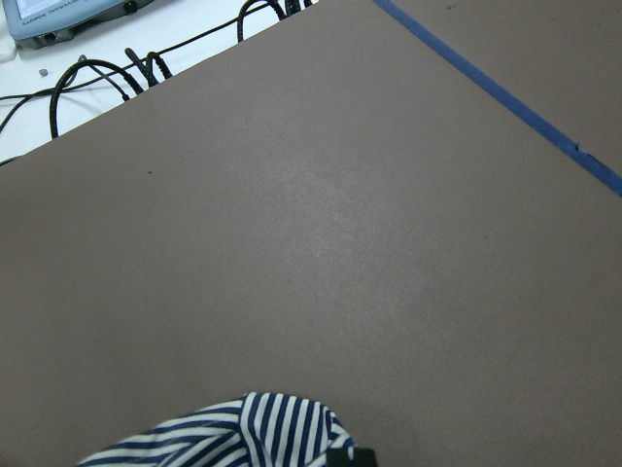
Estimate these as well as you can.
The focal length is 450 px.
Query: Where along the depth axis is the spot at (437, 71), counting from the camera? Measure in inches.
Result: roughly 12.0 inches
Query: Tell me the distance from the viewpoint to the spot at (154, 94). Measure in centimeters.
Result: roughly 33.8 centimeters
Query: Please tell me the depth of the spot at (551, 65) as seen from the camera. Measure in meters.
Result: roughly 0.291 meters
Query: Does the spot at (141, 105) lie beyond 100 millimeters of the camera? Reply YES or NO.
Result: YES
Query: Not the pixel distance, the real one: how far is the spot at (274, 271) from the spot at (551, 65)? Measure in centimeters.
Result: roughly 22.3 centimeters
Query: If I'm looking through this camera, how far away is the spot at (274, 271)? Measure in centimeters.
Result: roughly 24.6 centimeters
